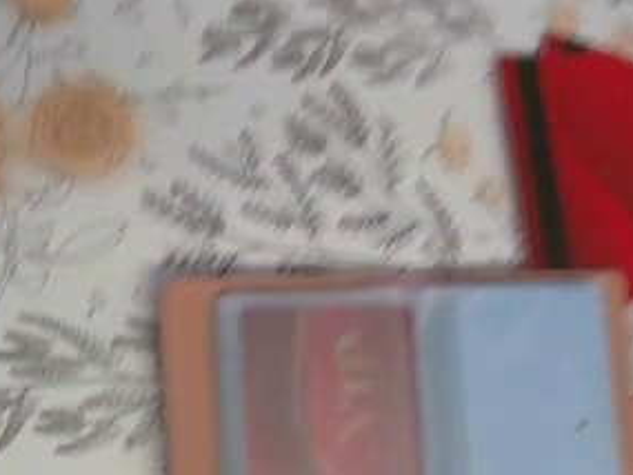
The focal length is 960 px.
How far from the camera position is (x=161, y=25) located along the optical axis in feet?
0.897

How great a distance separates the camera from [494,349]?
293mm

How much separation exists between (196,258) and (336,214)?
46 mm

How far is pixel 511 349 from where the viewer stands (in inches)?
11.64

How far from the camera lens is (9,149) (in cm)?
25.0

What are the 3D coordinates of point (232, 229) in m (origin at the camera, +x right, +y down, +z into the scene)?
(-0.024, -0.002, 0.274)

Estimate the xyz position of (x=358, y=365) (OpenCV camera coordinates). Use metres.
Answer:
(0.012, 0.036, 0.272)

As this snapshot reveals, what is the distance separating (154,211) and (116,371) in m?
0.045

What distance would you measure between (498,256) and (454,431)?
0.202ft

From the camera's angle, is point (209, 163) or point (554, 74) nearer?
point (209, 163)

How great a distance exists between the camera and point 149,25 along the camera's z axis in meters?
0.272

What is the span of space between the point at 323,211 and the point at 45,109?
0.280ft

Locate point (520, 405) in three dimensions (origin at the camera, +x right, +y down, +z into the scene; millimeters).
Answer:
(62, 51, 294)

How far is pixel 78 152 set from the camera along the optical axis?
25.8 centimetres

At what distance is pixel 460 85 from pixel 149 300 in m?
0.126

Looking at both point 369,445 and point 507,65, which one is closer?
point 369,445

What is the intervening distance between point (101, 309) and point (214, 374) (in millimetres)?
35

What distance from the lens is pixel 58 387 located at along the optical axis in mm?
246

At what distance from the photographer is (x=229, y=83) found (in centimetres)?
28.0

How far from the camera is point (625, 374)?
1.035 ft
